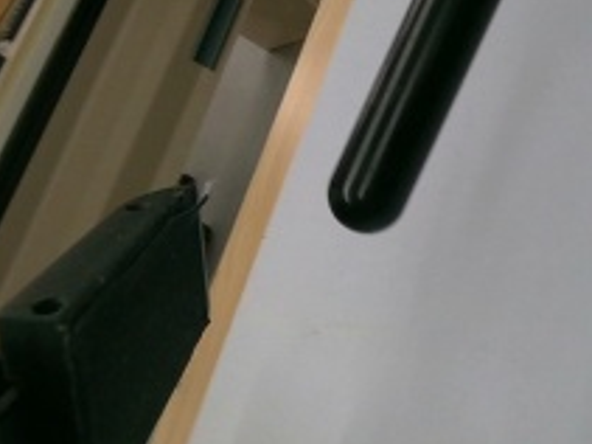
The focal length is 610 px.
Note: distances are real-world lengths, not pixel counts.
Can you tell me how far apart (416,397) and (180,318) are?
246 millimetres

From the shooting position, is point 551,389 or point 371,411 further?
point 371,411

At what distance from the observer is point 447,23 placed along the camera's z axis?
0.111m

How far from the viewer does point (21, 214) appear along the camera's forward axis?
1.352 meters

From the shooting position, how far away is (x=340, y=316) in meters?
0.398

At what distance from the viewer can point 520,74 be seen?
324mm

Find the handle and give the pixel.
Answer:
[422, 66]

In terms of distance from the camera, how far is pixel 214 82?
4.842ft

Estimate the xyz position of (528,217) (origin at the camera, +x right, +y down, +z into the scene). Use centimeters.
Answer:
(11.4, -0.2, 28.4)

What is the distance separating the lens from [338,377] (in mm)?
378

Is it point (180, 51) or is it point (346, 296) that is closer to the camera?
point (346, 296)

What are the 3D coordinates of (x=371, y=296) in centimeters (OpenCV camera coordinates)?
(4.8, 4.6, 37.6)

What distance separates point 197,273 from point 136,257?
0.71 inches

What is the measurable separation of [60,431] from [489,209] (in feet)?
0.895

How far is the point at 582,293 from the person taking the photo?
0.803 feet

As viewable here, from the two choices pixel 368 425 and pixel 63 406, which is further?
pixel 368 425

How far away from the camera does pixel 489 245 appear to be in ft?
0.991

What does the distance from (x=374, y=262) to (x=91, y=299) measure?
0.322 metres
